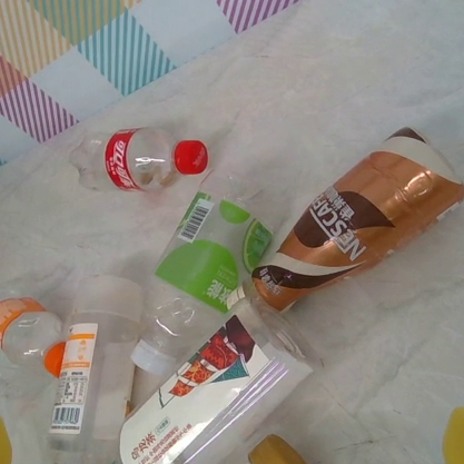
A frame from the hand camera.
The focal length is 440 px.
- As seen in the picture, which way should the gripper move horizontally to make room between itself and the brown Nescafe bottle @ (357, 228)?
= left
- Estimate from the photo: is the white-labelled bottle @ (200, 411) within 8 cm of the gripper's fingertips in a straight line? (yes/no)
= no
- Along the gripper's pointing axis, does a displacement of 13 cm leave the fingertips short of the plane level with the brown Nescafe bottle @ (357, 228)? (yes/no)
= yes
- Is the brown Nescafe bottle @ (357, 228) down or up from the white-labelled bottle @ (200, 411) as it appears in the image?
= up
